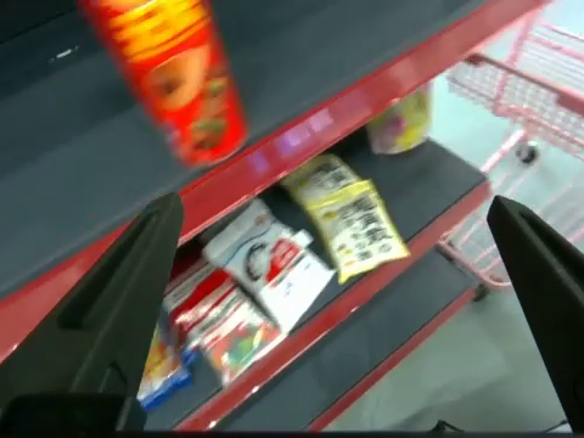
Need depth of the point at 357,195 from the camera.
About 805 mm.
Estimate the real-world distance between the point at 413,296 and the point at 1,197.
About 955 mm.
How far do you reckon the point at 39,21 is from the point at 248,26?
About 239 mm.
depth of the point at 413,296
About 1087 mm.
